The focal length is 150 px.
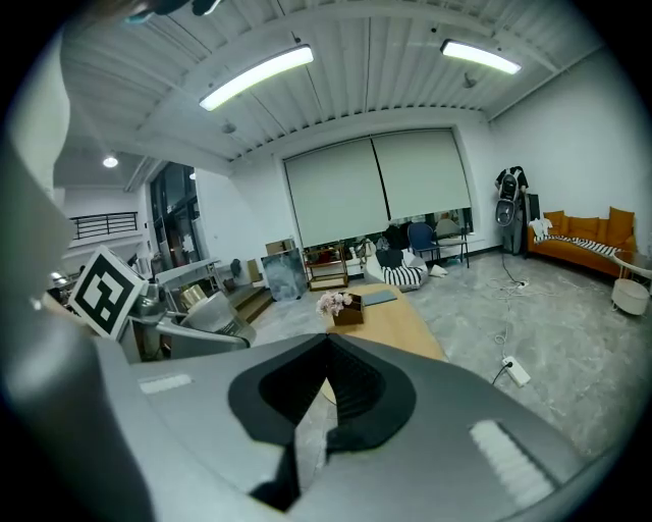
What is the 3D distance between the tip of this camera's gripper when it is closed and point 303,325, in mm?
1696

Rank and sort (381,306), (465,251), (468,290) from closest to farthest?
(381,306) → (468,290) → (465,251)

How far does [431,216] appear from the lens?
2.434m

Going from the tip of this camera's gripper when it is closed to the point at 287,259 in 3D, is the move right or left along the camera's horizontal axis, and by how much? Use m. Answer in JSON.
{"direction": "left", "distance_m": 0.606}

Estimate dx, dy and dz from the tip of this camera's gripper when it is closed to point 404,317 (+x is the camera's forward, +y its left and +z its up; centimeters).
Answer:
(61.9, -40.5, -24.8)

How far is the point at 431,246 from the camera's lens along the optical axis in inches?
83.72

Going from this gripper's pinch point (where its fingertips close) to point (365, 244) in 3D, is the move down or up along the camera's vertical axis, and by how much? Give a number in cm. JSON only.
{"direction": "up", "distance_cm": 31.6}

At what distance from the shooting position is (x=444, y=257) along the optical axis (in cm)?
229.6

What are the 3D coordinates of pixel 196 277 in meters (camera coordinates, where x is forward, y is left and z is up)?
(2.482, 2.603, -0.360)

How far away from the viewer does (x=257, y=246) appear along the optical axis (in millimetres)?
2899

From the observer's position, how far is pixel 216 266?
2.818 meters

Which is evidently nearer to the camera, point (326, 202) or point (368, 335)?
point (368, 335)

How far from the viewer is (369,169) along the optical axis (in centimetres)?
243.9

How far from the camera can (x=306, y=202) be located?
274.9 centimetres

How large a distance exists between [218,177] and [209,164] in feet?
2.380

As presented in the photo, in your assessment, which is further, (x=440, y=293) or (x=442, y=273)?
(x=442, y=273)

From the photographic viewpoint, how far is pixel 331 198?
265.9 centimetres

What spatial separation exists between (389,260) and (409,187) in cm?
136.2

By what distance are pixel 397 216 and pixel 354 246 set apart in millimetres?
947

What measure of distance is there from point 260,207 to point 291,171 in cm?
91.2

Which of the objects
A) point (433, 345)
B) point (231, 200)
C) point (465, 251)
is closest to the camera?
point (433, 345)

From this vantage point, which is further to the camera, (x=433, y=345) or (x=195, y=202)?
(x=195, y=202)

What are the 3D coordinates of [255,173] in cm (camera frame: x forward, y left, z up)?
(261.9, 142.6, 167.3)

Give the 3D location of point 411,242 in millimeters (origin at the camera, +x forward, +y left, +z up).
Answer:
(2357, -1363, 287)

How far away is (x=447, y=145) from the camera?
199.2cm

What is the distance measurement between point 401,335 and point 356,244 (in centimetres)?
225.4

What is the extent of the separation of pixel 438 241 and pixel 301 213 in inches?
96.64
